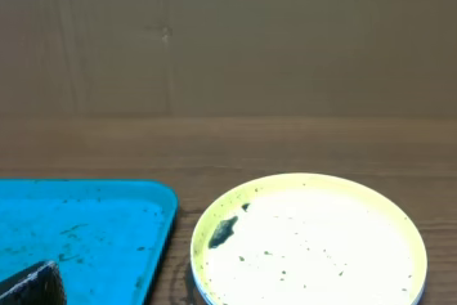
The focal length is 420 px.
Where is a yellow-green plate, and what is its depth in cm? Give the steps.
Position in the image: (309, 261)
Endpoints: (192, 264), (426, 264)
Size in pixels = 426 - 192 = 234 px
True size ≈ 17.6 cm
Distance = focal length · true size / size in pixels = 420 · 17.6 / 234 = 31.6 cm
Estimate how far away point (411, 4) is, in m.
0.540
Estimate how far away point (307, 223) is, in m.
0.374
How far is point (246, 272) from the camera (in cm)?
32.6
